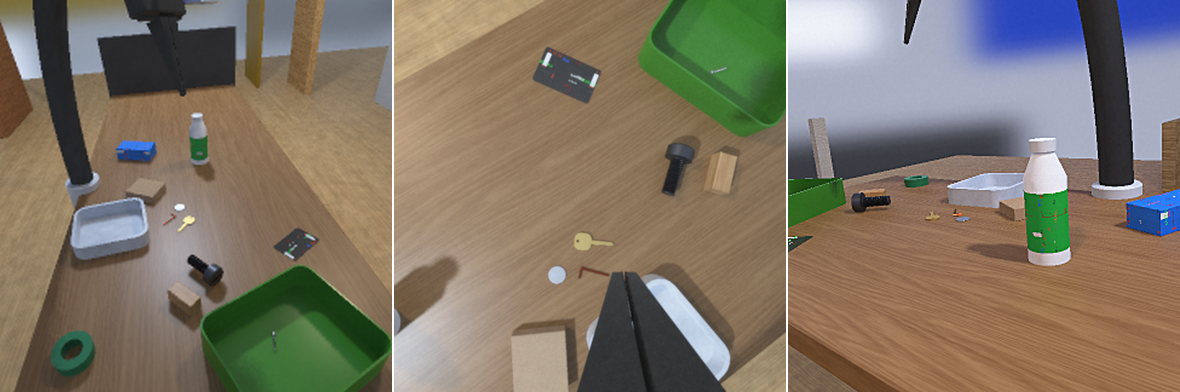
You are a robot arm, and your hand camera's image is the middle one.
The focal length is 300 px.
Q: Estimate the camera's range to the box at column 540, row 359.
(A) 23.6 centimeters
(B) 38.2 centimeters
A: B
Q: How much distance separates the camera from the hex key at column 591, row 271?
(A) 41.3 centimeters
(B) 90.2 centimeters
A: A
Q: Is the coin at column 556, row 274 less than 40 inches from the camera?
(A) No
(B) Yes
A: B
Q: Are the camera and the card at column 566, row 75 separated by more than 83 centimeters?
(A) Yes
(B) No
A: B
